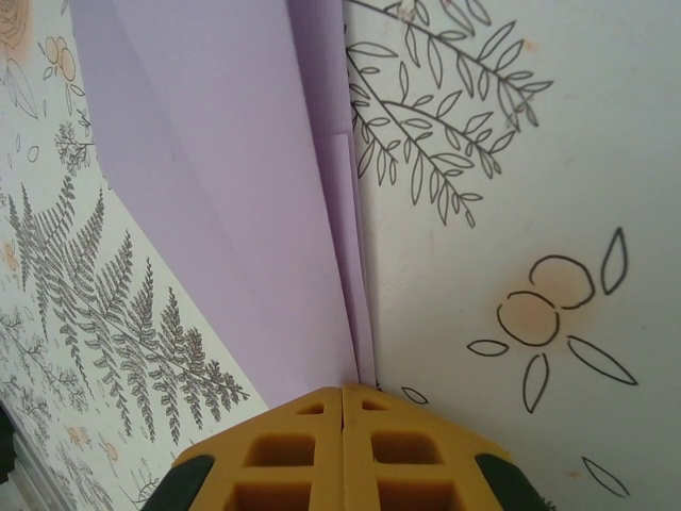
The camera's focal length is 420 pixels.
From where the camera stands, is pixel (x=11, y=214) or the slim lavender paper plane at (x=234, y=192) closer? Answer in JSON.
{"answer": "slim lavender paper plane at (x=234, y=192)"}
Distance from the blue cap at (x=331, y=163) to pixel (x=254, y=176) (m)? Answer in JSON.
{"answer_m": null}
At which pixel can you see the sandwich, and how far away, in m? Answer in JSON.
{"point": null, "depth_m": null}
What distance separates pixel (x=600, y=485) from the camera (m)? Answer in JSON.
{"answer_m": 0.067}
